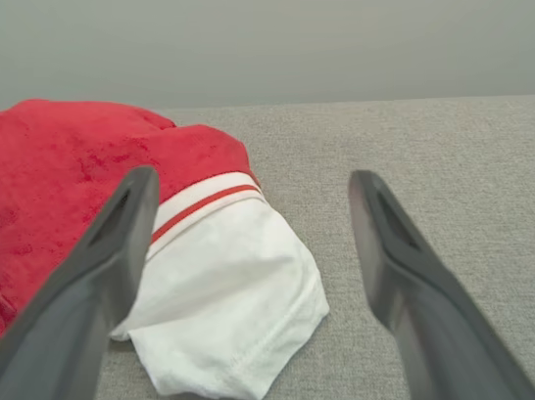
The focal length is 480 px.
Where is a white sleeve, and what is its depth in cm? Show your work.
Position in the image: (230, 309)
Opposite edges: (149, 374), (305, 247)
Span in pixels = √((305 − 149)² + (374 − 247)²) = 201 px
Actual span ≈ 9.2 cm
Depth = focal length × actual span ÷ span in pixels = 480 × 9.2 ÷ 201 = 22.0 cm
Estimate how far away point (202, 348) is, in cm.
20.9
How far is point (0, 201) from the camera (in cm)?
23.2
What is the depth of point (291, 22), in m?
0.62
